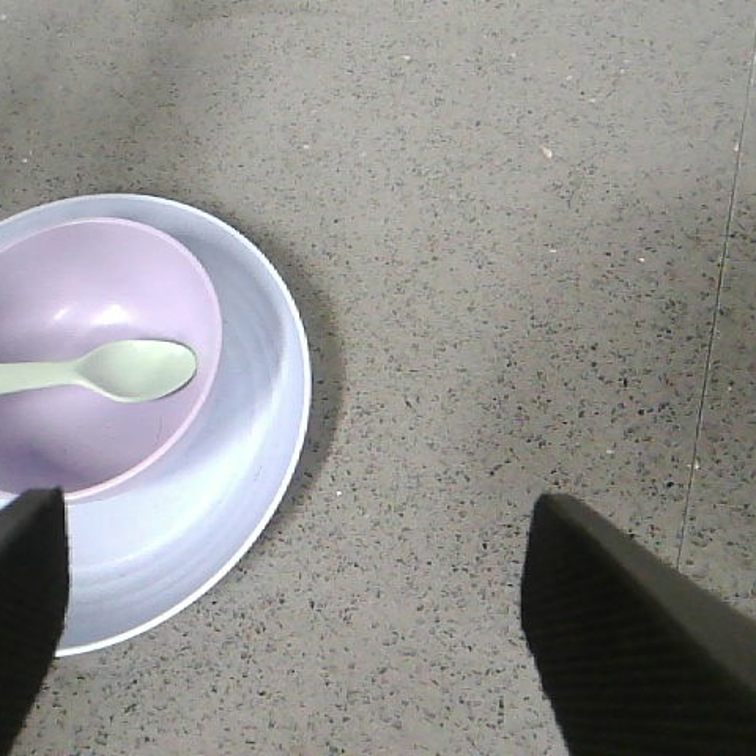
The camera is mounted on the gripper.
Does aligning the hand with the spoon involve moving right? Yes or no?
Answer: No
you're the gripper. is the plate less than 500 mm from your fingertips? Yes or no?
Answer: Yes
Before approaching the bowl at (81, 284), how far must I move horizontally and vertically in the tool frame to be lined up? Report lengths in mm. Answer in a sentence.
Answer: The gripper should go 112 mm to the left and 40 mm down.
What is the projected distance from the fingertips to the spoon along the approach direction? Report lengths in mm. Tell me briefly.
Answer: 247 mm.
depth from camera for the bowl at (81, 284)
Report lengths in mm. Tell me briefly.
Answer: Close to 402 mm.
